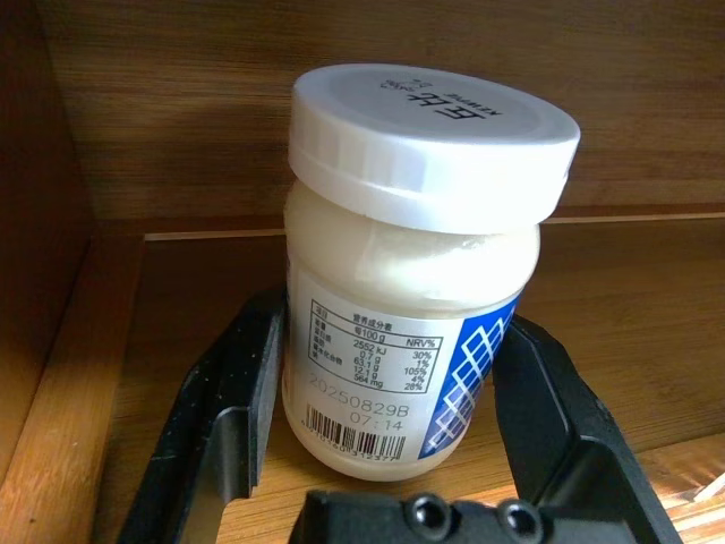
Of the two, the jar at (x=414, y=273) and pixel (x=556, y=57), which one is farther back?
That would be pixel (x=556, y=57).
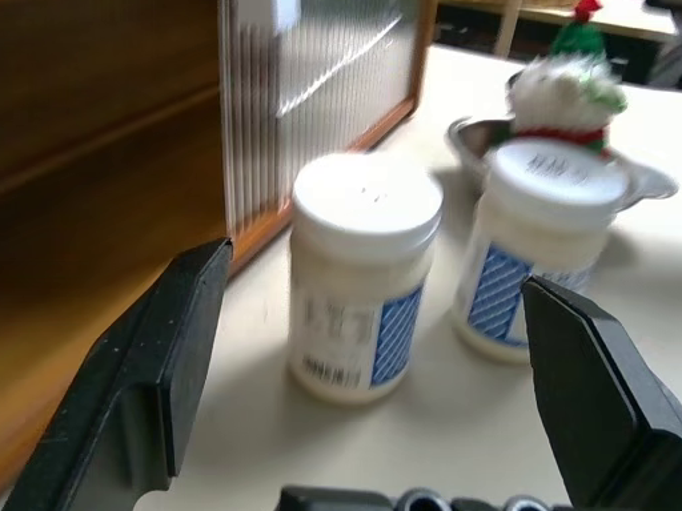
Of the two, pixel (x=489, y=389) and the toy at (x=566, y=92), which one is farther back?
That would be the toy at (x=566, y=92).
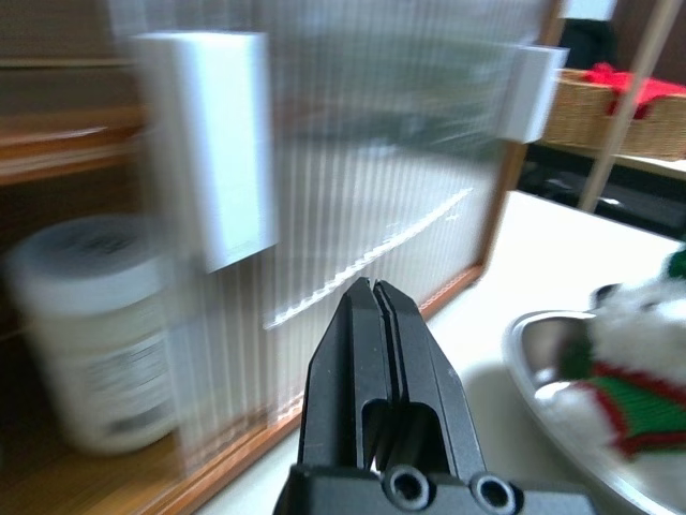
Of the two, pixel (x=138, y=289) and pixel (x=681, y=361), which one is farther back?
That would be pixel (x=681, y=361).
